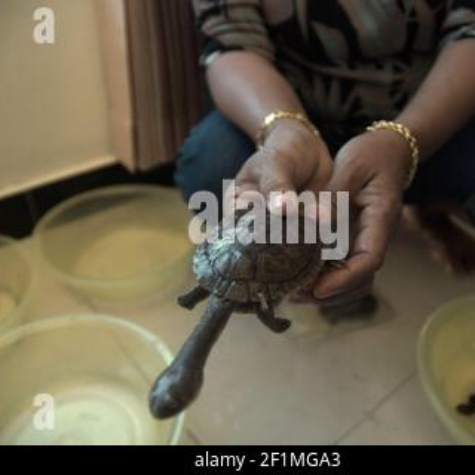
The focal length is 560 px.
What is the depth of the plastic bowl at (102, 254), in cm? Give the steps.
Edge pixels: (36, 246), (192, 246)
Physical span ≈ 33.9 cm
Apparent span = 192 - 36 = 156 px
Depth = focal length * physical span / apparent span = 560 * 33.9 / 156 = 121.7 cm
